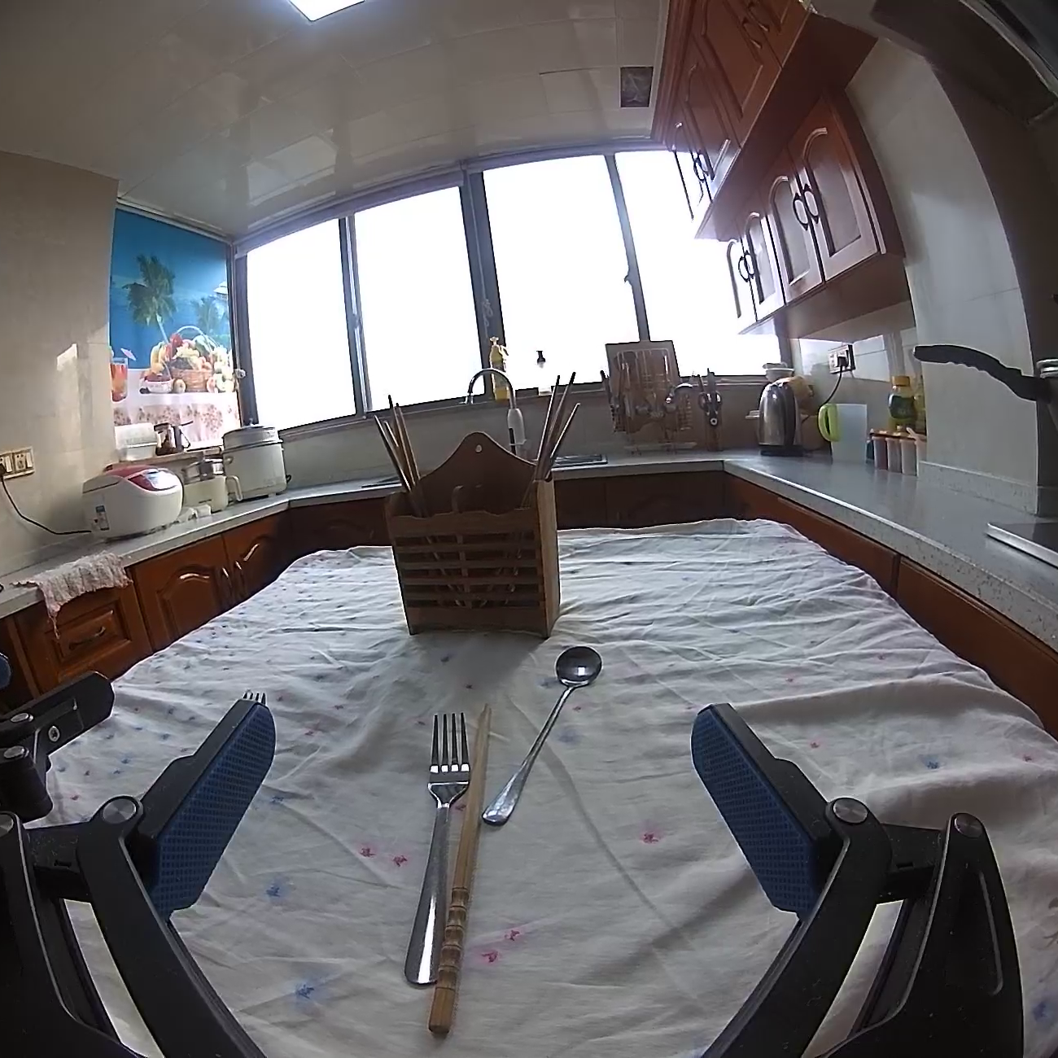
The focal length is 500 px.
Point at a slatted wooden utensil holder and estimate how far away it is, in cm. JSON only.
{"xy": [480, 563], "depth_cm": 45.3}
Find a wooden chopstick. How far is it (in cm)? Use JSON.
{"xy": [467, 850], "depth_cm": 21.0}
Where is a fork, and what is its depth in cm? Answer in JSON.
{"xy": [449, 762], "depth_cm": 28.0}
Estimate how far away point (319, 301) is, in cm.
220.5
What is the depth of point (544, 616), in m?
0.447
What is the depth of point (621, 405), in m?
1.696
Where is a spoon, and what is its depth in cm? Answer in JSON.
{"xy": [580, 662], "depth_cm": 36.4}
